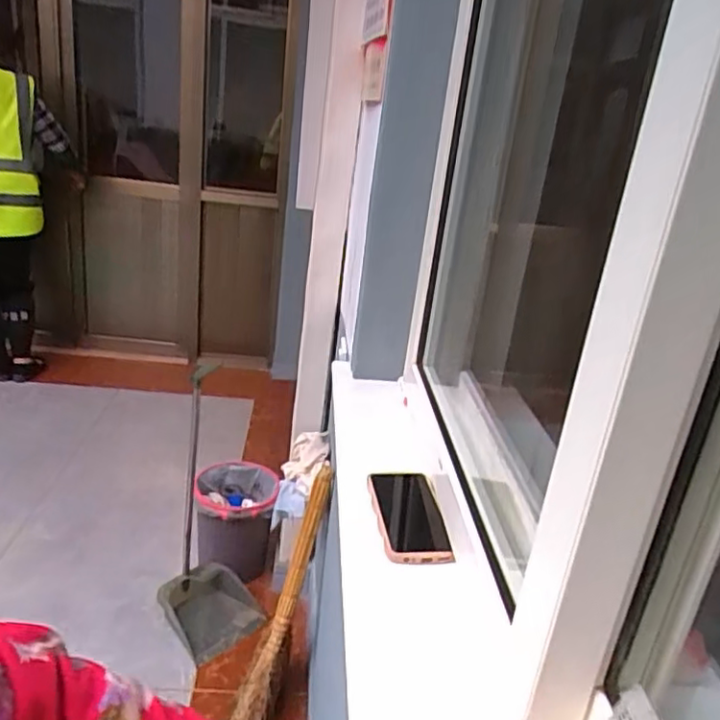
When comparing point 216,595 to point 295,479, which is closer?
point 295,479

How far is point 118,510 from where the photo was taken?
2.328 m

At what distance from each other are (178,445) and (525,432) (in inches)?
66.63

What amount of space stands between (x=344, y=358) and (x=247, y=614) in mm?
839

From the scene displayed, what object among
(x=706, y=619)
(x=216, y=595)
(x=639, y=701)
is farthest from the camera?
(x=216, y=595)

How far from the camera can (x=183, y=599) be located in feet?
5.461

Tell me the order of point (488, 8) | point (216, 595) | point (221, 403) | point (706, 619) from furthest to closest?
1. point (221, 403)
2. point (216, 595)
3. point (706, 619)
4. point (488, 8)

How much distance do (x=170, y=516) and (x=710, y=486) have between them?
2.078 m

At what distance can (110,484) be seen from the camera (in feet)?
7.834

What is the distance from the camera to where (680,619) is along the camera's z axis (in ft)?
1.441

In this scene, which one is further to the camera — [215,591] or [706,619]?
[215,591]

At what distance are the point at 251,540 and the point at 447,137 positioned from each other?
1.165 m

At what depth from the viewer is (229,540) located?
5.626ft

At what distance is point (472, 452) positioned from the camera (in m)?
0.865

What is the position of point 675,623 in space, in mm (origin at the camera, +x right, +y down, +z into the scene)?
(220, 184, 440)

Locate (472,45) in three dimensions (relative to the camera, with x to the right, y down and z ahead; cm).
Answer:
(16.0, -44.5, 89.5)

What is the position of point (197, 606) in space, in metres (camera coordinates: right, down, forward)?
(-0.435, 0.658, 1.689)

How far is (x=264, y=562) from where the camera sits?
5.758 feet

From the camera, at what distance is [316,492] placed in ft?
4.304

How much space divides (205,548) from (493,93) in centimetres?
135.7

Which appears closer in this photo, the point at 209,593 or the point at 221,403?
the point at 209,593

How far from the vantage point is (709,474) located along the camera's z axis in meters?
0.405

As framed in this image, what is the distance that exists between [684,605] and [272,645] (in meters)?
1.124
